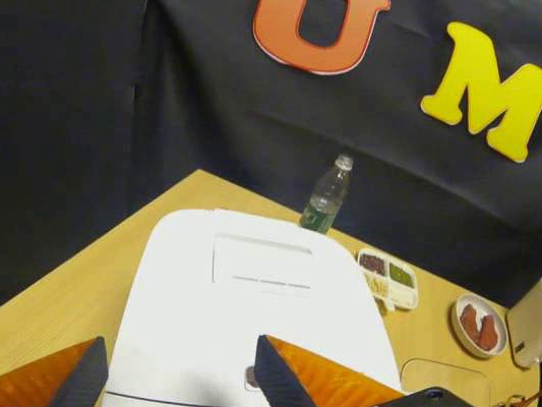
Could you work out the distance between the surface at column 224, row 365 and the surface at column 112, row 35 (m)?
Approximately 0.757 meters.
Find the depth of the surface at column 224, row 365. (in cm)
Approximately 17.5 centimeters.
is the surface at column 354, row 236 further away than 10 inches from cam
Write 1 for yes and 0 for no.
1
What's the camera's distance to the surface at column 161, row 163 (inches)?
Approximately 32.7 inches.
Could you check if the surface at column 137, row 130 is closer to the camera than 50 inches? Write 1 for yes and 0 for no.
1
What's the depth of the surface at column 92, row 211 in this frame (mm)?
Approximately 806 millimeters.
